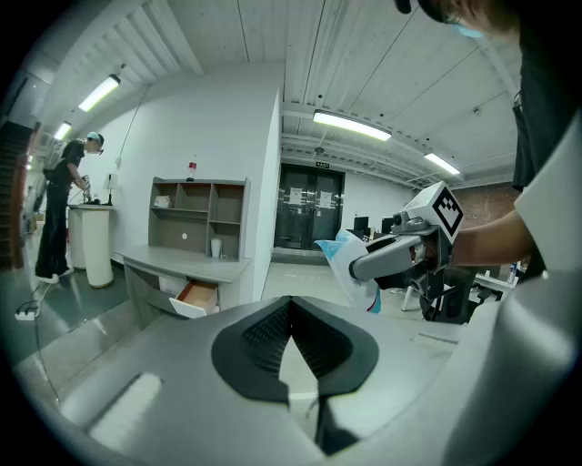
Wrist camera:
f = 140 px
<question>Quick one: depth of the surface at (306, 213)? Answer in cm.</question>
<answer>Approximately 372.6 cm.</answer>
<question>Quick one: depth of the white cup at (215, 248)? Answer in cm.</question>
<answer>Approximately 97.2 cm.</answer>
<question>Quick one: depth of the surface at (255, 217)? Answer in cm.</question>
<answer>Approximately 106.7 cm.</answer>
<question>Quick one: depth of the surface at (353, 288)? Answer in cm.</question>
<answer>Approximately 16.7 cm.</answer>
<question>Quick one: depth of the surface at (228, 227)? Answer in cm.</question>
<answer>Approximately 106.0 cm.</answer>
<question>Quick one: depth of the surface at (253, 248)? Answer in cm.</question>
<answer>Approximately 108.0 cm.</answer>
